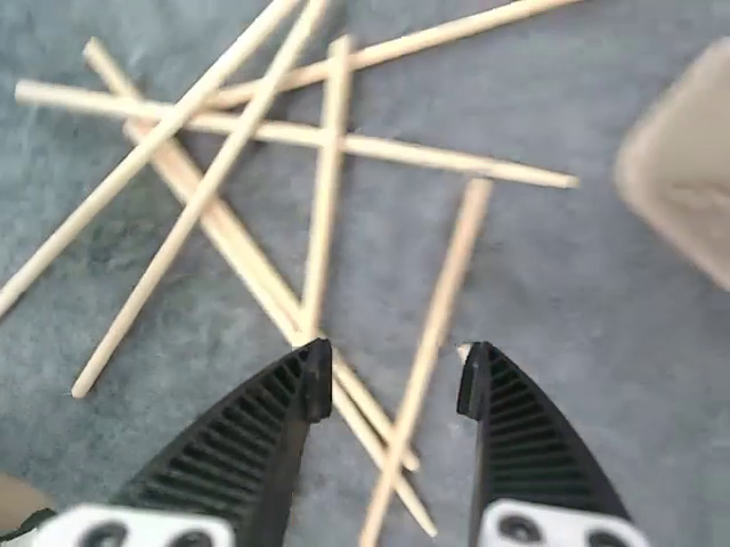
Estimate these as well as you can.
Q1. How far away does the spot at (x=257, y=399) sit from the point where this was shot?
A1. 11.0 centimeters.

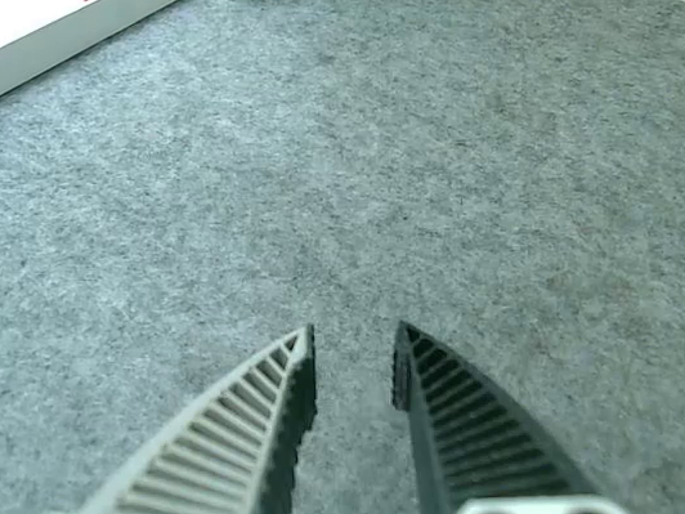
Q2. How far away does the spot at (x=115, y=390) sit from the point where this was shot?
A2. 18.9 centimeters.

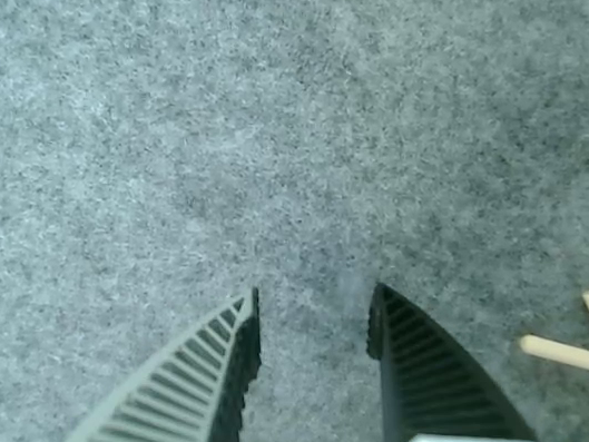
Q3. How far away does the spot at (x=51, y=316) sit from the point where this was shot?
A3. 15.5 centimeters.

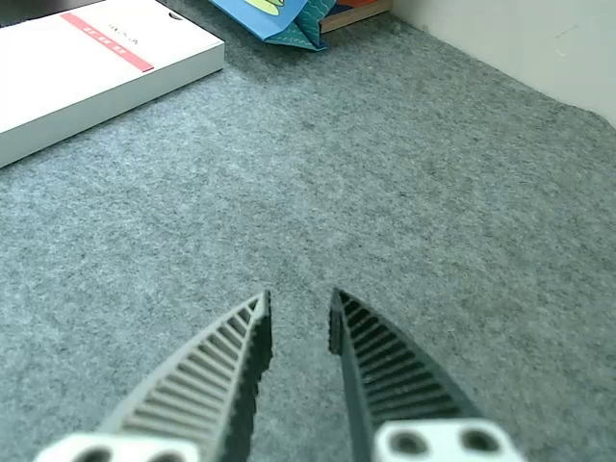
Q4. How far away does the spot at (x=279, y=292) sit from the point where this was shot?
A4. 22.2 centimeters.

